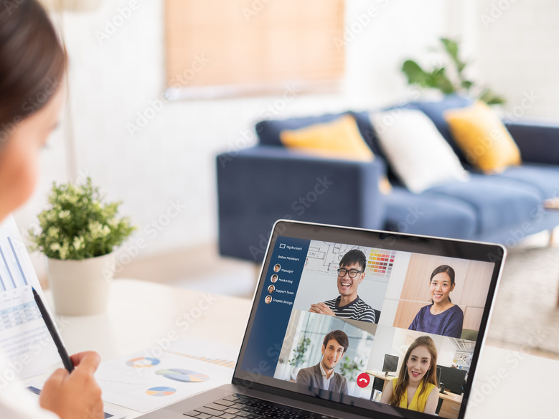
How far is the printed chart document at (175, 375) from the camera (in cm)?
103.2
